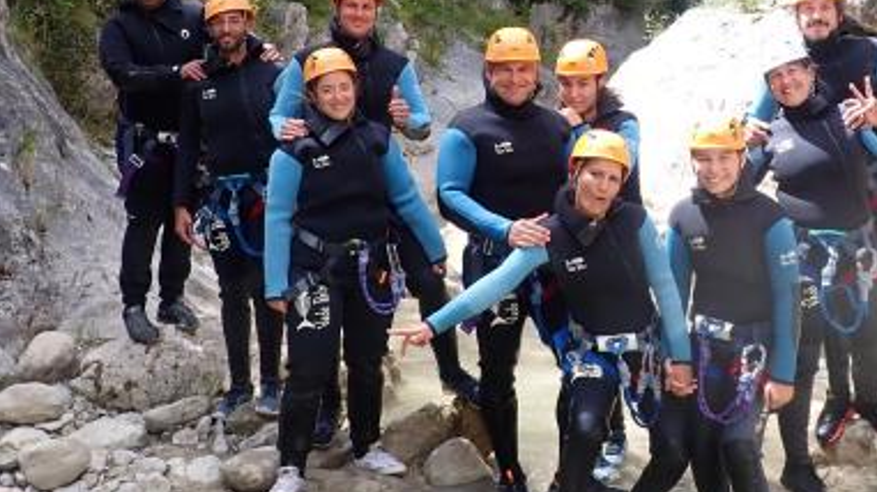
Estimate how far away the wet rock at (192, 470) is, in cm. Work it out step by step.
Opposite edges: (169, 471), (220, 471)
Real span ≈ 24.7 cm
Span in the image = 220 - 169 = 51 px
Focal length ≈ 1180 px
Depth = focal length × real span / span in the image = 1180 × 24.7 / 51 = 571.5 cm
